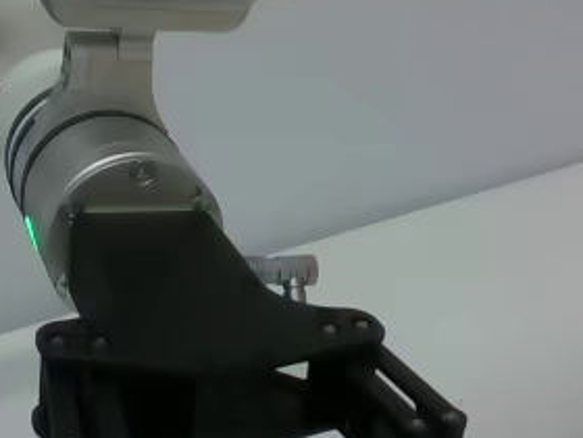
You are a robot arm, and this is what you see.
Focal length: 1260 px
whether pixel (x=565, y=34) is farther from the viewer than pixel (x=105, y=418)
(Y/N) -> Y
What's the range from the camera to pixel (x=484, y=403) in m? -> It's 0.578 m away.
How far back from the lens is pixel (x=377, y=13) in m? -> About 0.866 m.
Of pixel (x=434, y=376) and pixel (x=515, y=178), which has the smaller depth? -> Pixel (x=434, y=376) is nearer the lens.
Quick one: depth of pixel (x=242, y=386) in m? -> Estimated at 0.328 m.
